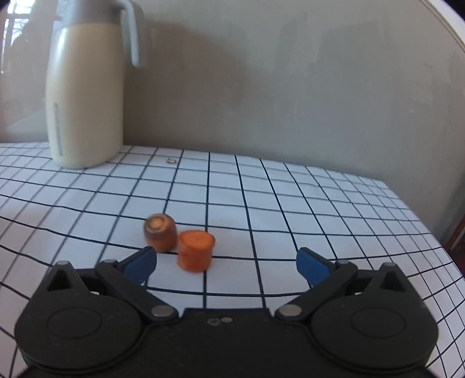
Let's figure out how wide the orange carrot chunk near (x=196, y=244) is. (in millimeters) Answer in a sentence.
It's about 28mm across.
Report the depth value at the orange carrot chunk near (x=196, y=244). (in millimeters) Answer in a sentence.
It's 170mm away.
